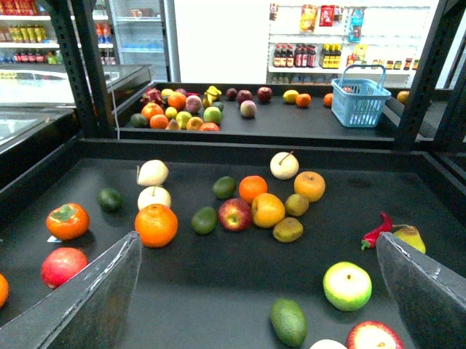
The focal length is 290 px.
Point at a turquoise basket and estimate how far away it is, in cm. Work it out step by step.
Position in the image: (357, 108)
Endpoints: (333, 95), (390, 95)
Apparent span = 390 − 333 = 57 px
Physical span ≈ 26.7 cm
Depth = focal length × physical span ÷ apparent span = 290 × 26.7 ÷ 57 = 135.8 cm
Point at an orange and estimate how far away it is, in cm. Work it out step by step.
Position in the image: (267, 207)
Endpoints: (268, 193), (268, 227)
Apparent span = 227 − 193 = 34 px
Physical span ≈ 8.8 cm
Depth = focal length × physical span ÷ apparent span = 290 × 8.8 ÷ 34 = 75.1 cm
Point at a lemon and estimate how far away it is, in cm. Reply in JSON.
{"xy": [290, 96], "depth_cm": 167.0}
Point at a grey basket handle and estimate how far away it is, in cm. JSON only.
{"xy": [381, 83], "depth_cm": 142.3}
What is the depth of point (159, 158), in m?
1.058
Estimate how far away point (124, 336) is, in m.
0.496
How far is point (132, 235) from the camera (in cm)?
9.4
